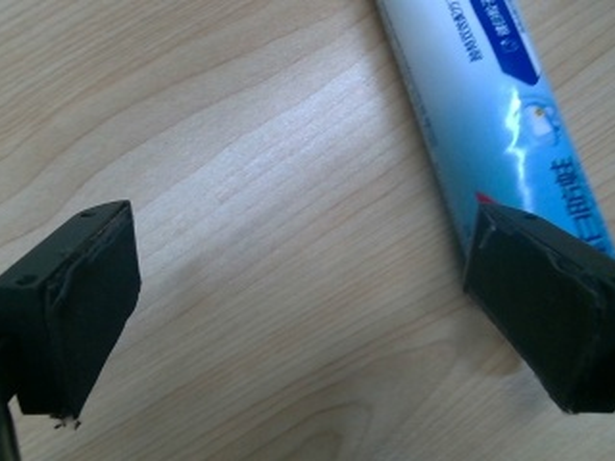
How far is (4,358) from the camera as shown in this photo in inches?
2.50

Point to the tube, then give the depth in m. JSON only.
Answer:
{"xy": [500, 116], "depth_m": 0.124}

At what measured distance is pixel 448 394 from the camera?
5.81 inches

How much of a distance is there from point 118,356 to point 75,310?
0.07m

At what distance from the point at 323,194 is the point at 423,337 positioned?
0.199 feet

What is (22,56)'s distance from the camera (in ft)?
0.46

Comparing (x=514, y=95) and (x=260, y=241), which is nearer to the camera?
(x=514, y=95)

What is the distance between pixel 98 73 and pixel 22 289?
11.0cm

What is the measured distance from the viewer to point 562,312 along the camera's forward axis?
75 millimetres

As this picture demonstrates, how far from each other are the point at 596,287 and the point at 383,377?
90mm

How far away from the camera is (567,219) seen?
119 mm

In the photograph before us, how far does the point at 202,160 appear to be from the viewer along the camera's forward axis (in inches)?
5.70

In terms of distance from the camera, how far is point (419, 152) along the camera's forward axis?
156 mm

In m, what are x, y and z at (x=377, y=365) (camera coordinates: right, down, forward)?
(0.024, 0.047, 0.146)

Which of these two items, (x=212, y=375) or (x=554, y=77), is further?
(x=554, y=77)

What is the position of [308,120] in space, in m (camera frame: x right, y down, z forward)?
(0.000, -0.040, 0.151)

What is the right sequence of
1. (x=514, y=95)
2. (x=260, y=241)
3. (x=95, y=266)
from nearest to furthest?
(x=95, y=266)
(x=514, y=95)
(x=260, y=241)

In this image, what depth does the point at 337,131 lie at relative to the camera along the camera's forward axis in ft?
0.50
